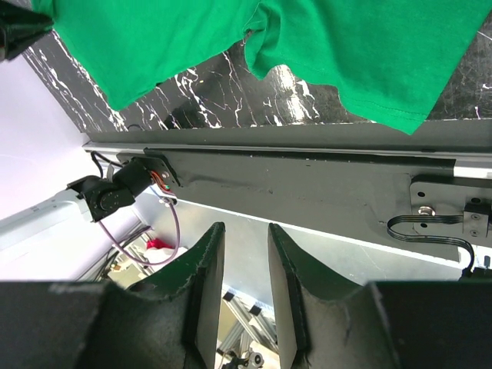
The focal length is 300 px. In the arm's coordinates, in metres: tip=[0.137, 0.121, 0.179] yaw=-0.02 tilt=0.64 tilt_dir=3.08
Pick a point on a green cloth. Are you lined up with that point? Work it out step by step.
Green cloth: at (390, 54)
Going straight down, the gripper lands at: (366, 90)
Offset right in the image ~ 0.006 m
Offset up in the image ~ 0.028 m
Image right, in the arm's axes = (cos(yaw), sin(yaw)) = (cos(-0.02), sin(-0.02)) = (1.000, -0.020)
Image up, in the arm's axes = (-sin(yaw), cos(yaw)) = (0.020, 1.000)
Move = offset right * image right + offset up * image up = 0.006 * (1.000, -0.020) + 0.028 * (0.020, 1.000) = (0.007, 0.028) m
Target = tip + move = (0.137, 0.121) + (0.007, 0.028) = (0.144, 0.149) m
Length of the move = sqrt(0.007**2 + 0.028**2) = 0.029 m
Lined up (within 0.02 m)? 0.029 >= 0.02, so no
